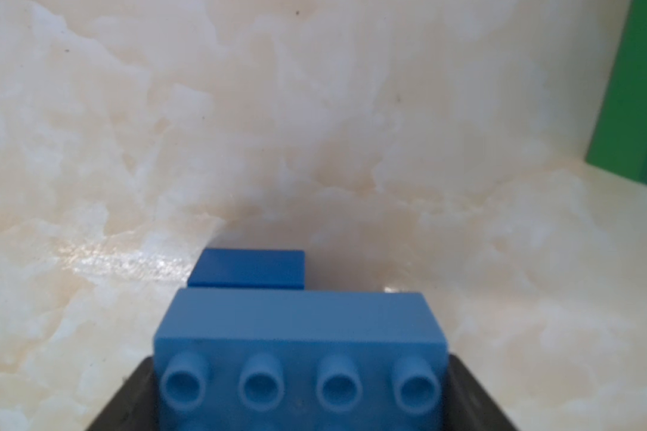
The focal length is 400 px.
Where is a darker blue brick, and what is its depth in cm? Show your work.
Pixel: (247, 269)
Edge pixels: (194, 267), (304, 270)
Apparent size = √((304 − 194)² + (270 − 267)²) = 110 px
True size ≈ 3.1 cm
Depth = focal length × true size / apparent size = 400 × 3.1 / 110 = 11.3 cm
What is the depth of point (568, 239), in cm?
12.2
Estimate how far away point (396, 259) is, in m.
0.124
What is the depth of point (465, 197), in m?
0.120
